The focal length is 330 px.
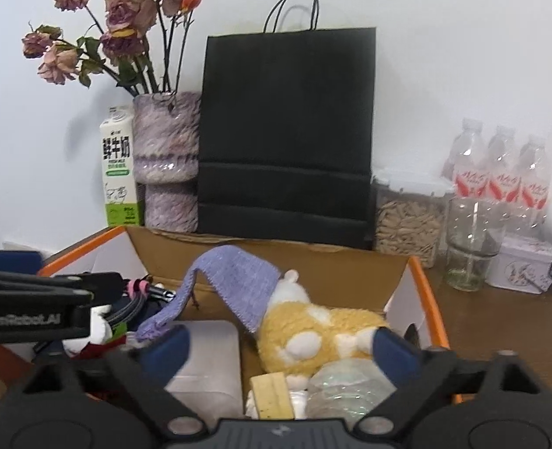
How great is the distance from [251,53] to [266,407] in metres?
0.433

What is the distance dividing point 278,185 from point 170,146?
0.182 m

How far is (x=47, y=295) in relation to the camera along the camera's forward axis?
10.5 cm

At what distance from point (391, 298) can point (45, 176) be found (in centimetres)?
92.3

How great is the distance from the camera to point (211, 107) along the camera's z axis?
454mm

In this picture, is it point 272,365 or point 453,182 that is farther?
point 453,182

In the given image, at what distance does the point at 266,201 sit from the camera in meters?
0.468

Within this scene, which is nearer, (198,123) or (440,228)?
(440,228)

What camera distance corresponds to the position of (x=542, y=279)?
34.6cm

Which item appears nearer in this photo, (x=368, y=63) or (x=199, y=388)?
(x=199, y=388)

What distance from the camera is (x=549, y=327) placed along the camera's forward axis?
27.7cm

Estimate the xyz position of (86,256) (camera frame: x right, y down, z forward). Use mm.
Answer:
(-198, 30, 299)

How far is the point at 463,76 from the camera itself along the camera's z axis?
16.82 inches

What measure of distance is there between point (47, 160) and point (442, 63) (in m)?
0.955

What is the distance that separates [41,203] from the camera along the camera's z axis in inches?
31.18

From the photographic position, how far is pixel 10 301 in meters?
0.090

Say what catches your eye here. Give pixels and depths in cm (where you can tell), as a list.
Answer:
- wooden block [271, 395]: 17.0 cm
- clear plastic bag [347, 384]
- glass [470, 252]
- plush toy [317, 327]: 21.2 cm

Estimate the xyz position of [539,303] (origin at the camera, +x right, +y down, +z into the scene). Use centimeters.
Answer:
(36.2, 9.9, 32.9)
